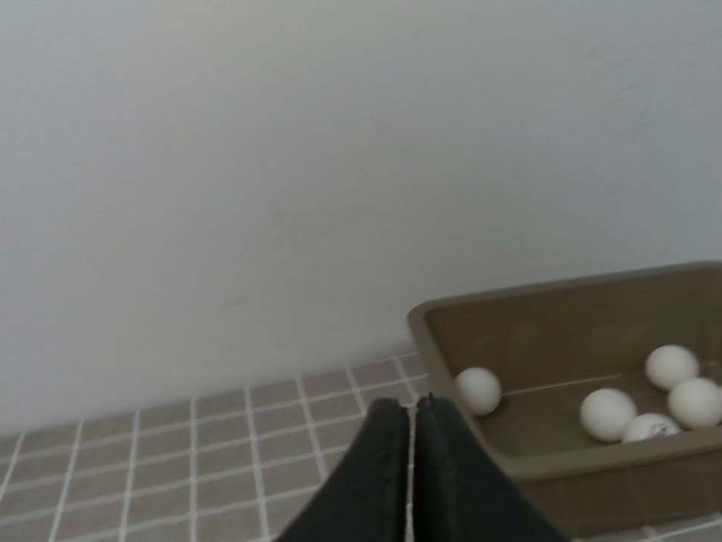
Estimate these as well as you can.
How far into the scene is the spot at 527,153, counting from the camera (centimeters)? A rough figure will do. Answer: 62cm
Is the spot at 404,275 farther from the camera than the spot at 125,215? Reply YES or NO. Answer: YES
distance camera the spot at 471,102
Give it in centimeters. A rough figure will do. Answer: 59cm
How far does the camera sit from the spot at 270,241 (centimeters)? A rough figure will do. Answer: 59cm
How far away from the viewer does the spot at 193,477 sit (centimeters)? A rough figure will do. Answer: 55cm
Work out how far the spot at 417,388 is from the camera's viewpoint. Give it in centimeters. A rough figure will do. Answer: 64cm
